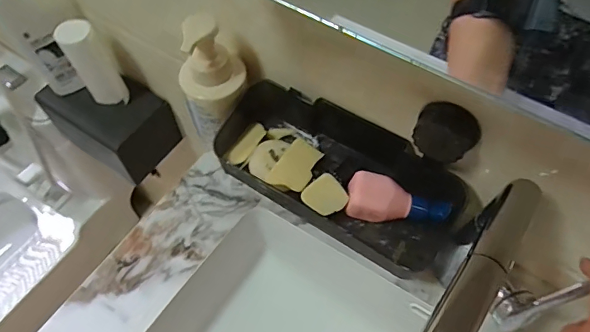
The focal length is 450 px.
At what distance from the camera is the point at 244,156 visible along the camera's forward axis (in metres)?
0.512

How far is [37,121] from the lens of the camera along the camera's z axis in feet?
3.289

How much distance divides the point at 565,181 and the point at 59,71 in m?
0.743

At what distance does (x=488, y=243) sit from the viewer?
323mm

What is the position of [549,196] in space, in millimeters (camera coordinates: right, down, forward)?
(267, 33, 468)

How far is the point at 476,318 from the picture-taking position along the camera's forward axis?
0.294 metres

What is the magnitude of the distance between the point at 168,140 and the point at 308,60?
416 mm

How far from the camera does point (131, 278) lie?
520mm

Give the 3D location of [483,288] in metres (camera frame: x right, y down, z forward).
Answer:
(0.129, 0.084, 0.305)

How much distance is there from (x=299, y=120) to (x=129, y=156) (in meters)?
0.351

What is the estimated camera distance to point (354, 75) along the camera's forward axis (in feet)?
1.720

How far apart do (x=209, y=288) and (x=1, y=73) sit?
85.8 cm

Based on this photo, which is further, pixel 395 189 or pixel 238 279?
pixel 238 279

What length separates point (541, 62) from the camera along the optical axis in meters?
0.661

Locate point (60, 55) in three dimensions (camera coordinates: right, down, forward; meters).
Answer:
(-0.372, -0.176, 0.706)

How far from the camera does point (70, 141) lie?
3.502 ft

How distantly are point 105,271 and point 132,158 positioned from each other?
0.286 metres

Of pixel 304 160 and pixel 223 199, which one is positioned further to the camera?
pixel 223 199

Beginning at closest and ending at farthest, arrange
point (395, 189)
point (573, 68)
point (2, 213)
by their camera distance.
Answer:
point (395, 189), point (573, 68), point (2, 213)

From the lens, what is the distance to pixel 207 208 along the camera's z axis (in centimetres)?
57.4

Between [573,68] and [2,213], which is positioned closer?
[573,68]

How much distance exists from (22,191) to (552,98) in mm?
1387

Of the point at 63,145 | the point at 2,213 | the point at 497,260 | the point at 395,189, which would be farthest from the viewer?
the point at 2,213
